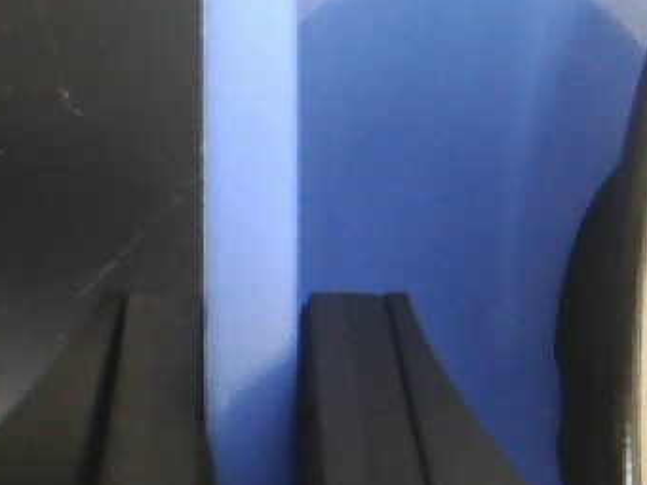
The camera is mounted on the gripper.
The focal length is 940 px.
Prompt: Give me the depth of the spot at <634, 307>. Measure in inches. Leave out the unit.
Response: 4.8

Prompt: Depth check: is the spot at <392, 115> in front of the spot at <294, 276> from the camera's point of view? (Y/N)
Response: N

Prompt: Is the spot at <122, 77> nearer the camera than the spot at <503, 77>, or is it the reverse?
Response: spot at <503, 77>

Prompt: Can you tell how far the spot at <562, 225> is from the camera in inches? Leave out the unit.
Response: 8.7

